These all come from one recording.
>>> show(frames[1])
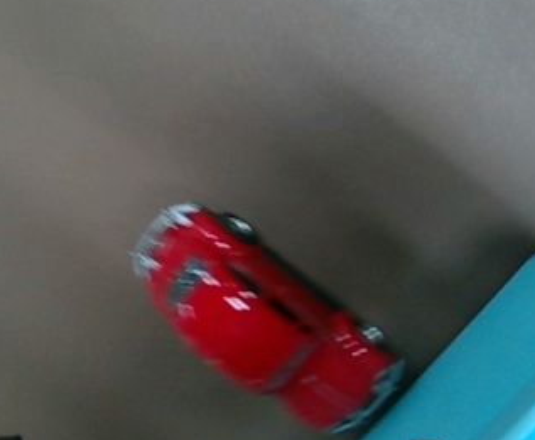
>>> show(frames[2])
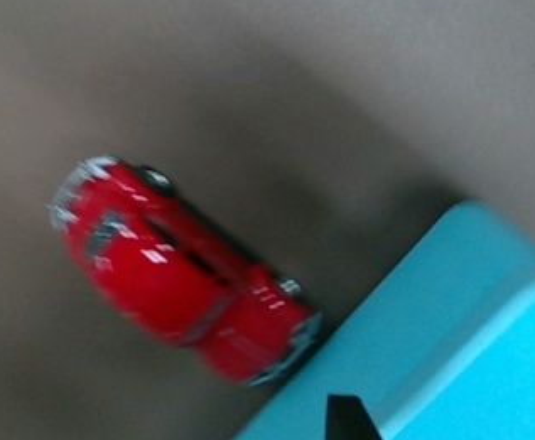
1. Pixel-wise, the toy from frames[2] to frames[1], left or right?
Right
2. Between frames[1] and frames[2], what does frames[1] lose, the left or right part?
Right
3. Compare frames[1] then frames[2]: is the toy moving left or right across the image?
Left
